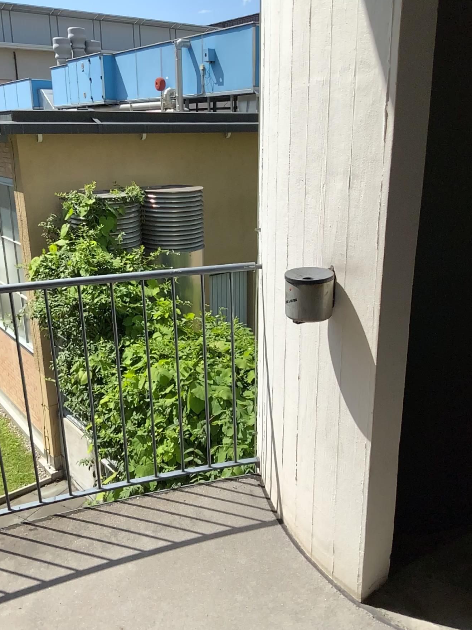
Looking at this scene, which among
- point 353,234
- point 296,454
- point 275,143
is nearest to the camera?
point 353,234

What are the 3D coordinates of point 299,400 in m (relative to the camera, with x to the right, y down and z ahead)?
(0.24, 0.32, 2.14)

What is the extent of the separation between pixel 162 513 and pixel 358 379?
1151 mm

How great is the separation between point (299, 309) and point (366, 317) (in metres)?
0.21

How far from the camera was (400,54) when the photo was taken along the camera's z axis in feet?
4.97

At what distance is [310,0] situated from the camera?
1.75 meters

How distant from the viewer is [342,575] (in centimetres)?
204

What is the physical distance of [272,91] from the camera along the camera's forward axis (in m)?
2.06

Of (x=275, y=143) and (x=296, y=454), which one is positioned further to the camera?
(x=296, y=454)

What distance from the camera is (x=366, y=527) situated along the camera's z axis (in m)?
1.94

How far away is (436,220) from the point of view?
388 cm

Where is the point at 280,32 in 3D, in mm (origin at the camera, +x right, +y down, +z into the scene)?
(152, -962, 1936)

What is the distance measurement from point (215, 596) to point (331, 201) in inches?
55.8

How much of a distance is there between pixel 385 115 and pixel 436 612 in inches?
64.3

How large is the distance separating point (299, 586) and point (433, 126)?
9.68ft

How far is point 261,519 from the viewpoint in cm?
241

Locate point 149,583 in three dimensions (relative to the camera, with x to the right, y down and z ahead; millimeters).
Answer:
(-316, 973, 2091)

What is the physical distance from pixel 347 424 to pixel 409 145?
0.88 meters

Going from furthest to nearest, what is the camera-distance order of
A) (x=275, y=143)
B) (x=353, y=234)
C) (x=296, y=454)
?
1. (x=296, y=454)
2. (x=275, y=143)
3. (x=353, y=234)

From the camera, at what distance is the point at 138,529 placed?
2.34 meters

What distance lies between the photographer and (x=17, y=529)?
2.33 meters

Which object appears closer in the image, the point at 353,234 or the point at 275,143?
the point at 353,234
